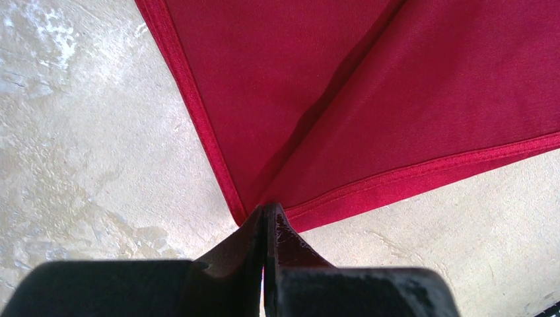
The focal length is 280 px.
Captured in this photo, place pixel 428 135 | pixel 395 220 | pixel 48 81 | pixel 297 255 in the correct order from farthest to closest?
1. pixel 395 220
2. pixel 428 135
3. pixel 48 81
4. pixel 297 255

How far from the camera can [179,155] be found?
0.496 ft

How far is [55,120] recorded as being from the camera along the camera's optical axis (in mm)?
135

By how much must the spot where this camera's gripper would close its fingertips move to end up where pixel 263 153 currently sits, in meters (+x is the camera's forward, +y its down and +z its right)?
(0.009, -0.029, -0.004)

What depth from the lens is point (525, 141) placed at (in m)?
0.169

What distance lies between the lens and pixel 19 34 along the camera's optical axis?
0.387ft

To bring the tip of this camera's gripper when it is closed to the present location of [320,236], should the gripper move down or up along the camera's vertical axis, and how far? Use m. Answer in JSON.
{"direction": "down", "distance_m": 0.026}

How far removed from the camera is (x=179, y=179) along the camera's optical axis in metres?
0.158

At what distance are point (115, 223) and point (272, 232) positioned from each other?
0.371 ft

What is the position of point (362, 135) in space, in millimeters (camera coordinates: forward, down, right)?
(156, -14, 43)

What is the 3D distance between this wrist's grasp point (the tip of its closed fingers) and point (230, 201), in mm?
31

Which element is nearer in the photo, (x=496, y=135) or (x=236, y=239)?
(x=236, y=239)

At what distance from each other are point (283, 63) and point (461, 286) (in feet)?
0.763

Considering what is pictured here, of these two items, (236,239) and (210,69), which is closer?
(236,239)

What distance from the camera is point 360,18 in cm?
13.1

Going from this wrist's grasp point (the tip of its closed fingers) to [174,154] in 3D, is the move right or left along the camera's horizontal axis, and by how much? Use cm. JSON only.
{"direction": "left", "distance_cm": 5.1}

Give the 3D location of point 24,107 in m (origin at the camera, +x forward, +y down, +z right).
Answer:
(0.131, -0.025, -0.121)

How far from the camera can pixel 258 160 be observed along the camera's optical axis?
15.8 cm

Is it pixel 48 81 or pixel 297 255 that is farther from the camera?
pixel 48 81

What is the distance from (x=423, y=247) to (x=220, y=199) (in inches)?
5.91

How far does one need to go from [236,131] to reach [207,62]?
3.6 centimetres

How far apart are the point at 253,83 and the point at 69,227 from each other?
137 millimetres

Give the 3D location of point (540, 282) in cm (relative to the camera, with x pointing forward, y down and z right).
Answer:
(24.4, 10.5, 22.2)

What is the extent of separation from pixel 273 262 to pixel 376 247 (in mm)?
146

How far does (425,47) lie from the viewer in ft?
0.453

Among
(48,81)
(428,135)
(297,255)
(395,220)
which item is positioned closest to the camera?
(297,255)

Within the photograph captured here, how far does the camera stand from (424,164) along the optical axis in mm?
169
